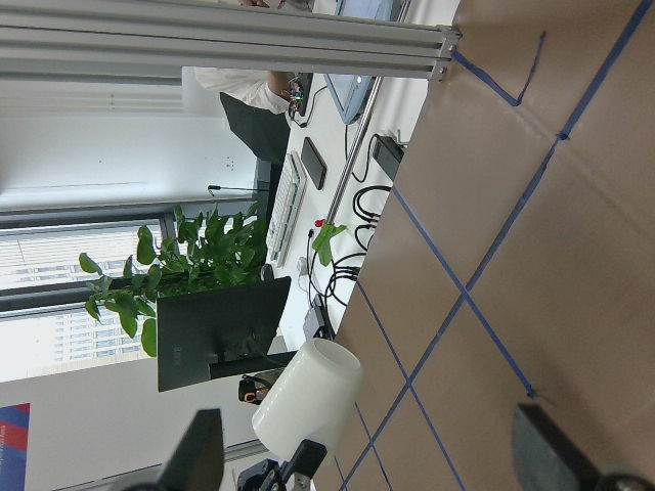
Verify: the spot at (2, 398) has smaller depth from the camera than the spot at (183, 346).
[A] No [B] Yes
A
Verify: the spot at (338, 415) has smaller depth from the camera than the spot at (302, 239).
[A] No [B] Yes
B
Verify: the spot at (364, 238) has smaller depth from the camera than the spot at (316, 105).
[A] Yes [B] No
A
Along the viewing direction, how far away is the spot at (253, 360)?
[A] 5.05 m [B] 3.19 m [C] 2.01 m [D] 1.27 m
D
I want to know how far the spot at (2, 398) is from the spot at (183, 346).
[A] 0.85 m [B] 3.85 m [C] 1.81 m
C
